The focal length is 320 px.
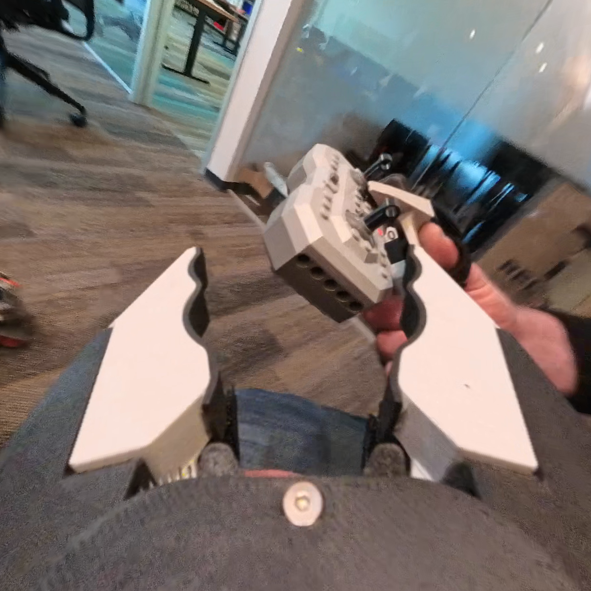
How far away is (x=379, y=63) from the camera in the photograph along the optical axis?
1.24 metres

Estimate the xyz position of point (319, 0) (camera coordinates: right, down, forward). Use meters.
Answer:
(0.105, -1.294, 1.341)

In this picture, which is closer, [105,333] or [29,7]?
[105,333]

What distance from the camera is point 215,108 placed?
10.312ft

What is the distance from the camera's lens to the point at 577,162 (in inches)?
36.51

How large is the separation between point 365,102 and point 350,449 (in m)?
2.29

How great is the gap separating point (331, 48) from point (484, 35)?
0.84 metres

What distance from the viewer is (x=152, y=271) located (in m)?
1.20

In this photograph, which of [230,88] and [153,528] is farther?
[230,88]

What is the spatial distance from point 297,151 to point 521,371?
7.053 ft

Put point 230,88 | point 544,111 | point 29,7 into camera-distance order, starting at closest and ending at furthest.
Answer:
point 544,111 < point 29,7 < point 230,88

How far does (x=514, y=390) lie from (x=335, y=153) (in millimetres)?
154

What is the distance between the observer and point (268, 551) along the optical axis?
46mm

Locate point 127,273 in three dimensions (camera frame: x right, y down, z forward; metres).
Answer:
(-0.577, -0.081, 1.134)

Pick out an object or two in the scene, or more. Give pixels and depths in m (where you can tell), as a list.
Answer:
- glass wall (441, 39)
- black office chair (3, 18): 1.289 m
- grey brick-built block (326, 239): 0.124 m

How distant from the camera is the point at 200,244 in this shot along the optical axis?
4.728ft

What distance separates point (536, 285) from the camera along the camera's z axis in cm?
171.1

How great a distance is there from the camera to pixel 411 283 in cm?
10.3
